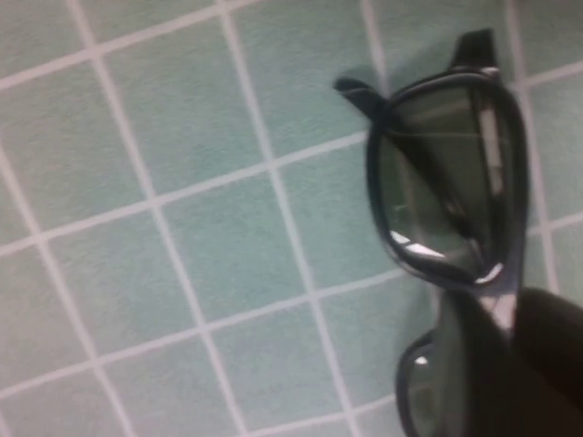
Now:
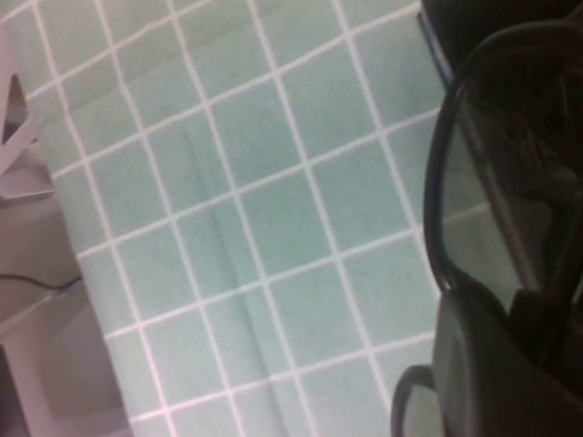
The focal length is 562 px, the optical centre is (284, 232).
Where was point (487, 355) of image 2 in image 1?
on the gripper
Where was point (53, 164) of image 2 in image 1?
out of view
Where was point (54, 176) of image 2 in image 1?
out of view
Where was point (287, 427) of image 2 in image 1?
out of view
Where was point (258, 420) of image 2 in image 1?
out of view
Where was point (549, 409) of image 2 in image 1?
on the gripper
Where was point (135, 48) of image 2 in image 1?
out of view
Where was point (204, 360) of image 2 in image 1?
out of view
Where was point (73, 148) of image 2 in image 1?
out of view
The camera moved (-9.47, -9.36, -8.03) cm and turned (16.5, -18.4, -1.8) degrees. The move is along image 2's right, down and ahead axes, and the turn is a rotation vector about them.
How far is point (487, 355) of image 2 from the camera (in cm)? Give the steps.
In image 1: it moves with the camera, so can't triangulate
Estimated depth ≈ 8.7 cm
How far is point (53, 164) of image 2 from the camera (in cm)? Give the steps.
In image 1: out of view, so can't triangulate
Estimated depth ≈ 33.1 cm
